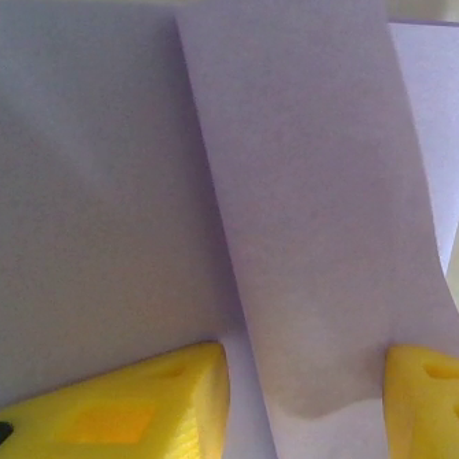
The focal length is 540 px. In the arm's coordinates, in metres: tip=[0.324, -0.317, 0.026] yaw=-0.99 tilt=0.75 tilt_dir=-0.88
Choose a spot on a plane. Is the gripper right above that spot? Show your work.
Plane: at (295, 155)
Going straight down, the gripper lands at: (303, 369)
Offset right in the picture ≈ -0.003 m
Offset up in the picture ≈ 0.041 m
Picture right, in the arm's axes = (cos(yaw), sin(yaw)) = (cos(-0.99), sin(-0.99)) = (0.549, -0.836)
Picture up, in the arm's axes = (-sin(yaw), cos(yaw)) = (0.836, 0.549)
Move = offset right × picture right + offset up × picture up = -0.003 × (0.549, -0.836) + 0.041 × (0.836, 0.549) = (0.033, 0.025) m
Target = tip + move = (0.324, -0.317) + (0.033, 0.025) = (0.357, -0.292) m
Length of the move = √(0.033² + 0.025²) = 0.041 m
Lined up (within 0.02 m)? 0.041 ≥ 0.02, so no
